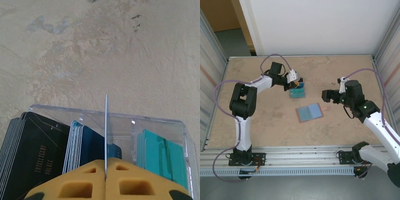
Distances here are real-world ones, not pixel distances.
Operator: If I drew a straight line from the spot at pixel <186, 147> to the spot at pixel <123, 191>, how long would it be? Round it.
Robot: 0.11 m
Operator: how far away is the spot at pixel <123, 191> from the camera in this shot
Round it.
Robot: 0.07 m
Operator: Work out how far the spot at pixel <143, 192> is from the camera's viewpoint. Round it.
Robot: 0.07 m
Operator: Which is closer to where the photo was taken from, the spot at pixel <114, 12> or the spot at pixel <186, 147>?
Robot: the spot at pixel <186, 147>
